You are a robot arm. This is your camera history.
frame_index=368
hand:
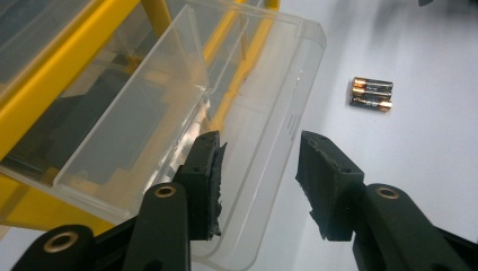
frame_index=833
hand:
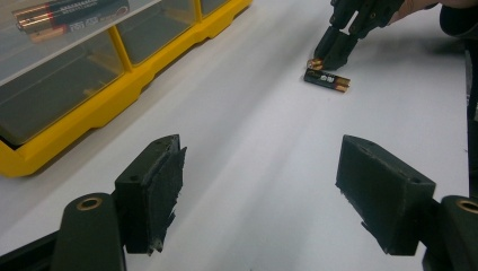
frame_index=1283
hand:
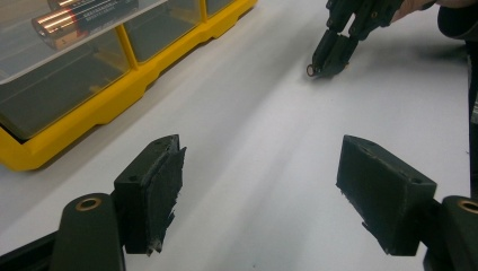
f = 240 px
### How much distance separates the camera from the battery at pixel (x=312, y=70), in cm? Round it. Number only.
28

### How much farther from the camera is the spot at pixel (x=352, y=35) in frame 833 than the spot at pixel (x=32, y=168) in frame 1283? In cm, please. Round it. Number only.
6

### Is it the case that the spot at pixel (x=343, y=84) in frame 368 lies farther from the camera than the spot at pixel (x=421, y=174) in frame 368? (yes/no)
Yes.

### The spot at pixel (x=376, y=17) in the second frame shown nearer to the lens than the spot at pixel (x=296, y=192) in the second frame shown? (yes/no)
No.

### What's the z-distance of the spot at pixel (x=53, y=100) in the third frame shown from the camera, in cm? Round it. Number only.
20

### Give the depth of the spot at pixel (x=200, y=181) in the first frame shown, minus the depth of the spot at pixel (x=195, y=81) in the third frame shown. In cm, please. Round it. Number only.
-21

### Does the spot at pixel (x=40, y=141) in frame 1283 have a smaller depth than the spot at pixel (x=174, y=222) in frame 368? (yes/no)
No.

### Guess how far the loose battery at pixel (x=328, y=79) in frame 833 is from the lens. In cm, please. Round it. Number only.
27

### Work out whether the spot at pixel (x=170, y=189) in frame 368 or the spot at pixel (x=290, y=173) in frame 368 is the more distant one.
spot at pixel (x=290, y=173) in frame 368

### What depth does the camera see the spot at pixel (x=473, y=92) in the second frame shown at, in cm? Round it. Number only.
29

